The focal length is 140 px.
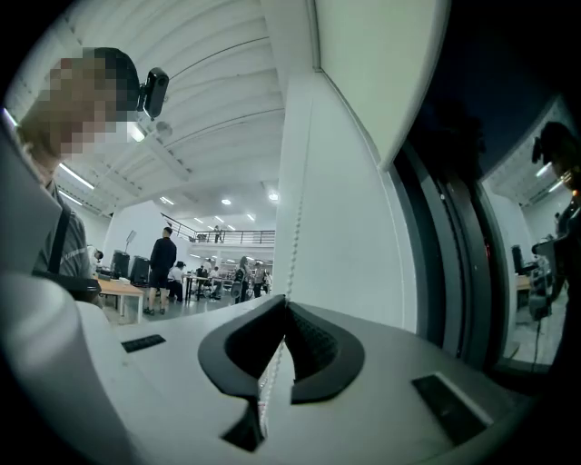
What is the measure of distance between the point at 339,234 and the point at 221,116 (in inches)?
65.30

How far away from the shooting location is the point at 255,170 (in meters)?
1.669

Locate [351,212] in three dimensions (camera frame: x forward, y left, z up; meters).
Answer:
(0.229, -0.113, 0.038)

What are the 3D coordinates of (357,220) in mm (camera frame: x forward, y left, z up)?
(223, -120, 23)

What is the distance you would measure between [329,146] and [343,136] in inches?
2.28

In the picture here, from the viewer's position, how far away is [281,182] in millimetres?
274

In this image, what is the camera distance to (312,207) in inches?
9.62

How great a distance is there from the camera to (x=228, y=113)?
1.055 m

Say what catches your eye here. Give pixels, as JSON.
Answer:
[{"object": "chain", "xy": [295, 238]}]

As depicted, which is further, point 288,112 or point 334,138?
point 288,112

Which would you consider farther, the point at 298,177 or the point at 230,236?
the point at 230,236

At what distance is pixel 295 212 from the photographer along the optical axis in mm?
246

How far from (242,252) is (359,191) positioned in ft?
14.755

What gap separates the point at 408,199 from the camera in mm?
204

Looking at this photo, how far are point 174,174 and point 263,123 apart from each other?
175.6cm

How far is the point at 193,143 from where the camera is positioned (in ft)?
4.470

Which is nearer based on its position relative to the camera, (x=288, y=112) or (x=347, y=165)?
(x=347, y=165)

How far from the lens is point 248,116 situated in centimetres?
110.2
